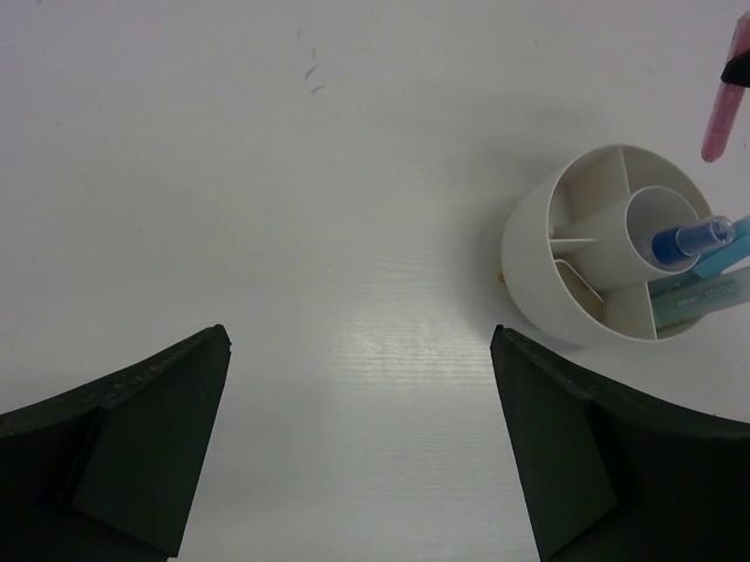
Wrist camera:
Question: Tell me the distance from the viewpoint to the blue pen at pixel (715, 262). Round it.
Answer: 32 cm

Question: How far across, left or right, is the blue pen at pixel (715, 262) from the jaws? Round it.
Answer: Right 24 cm

